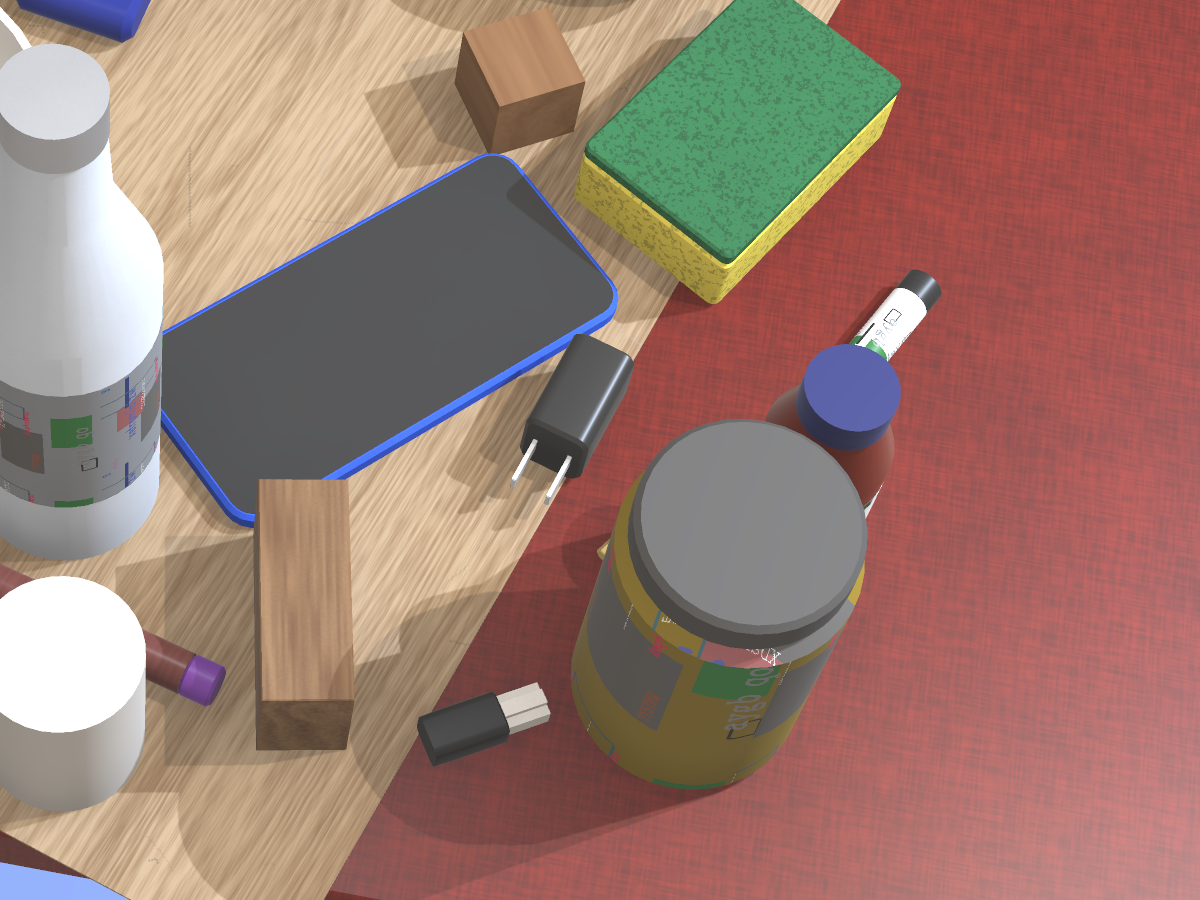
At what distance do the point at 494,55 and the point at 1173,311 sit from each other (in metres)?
0.26

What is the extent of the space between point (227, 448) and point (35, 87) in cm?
23.0

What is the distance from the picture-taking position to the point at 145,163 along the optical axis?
3.520ft

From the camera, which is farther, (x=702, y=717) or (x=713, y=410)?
(x=713, y=410)

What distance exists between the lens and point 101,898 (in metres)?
1.73

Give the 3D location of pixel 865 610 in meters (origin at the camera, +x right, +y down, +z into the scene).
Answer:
(0.089, 0.054, 1.034)

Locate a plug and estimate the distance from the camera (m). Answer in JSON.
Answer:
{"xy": [480, 723], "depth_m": 0.983}

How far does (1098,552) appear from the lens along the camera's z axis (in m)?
1.06

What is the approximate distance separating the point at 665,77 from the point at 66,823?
0.33m

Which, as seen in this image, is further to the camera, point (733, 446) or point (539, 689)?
point (539, 689)

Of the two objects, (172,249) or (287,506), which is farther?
(172,249)

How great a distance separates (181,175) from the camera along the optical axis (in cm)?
107.3

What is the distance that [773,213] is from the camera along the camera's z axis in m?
1.06

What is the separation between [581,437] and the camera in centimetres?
101.6

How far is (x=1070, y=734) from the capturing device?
102.4 cm

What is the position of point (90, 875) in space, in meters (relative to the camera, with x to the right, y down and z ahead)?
(-0.158, 0.132, 0.956)

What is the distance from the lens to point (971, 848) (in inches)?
39.40

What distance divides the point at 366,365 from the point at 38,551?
12.7 centimetres
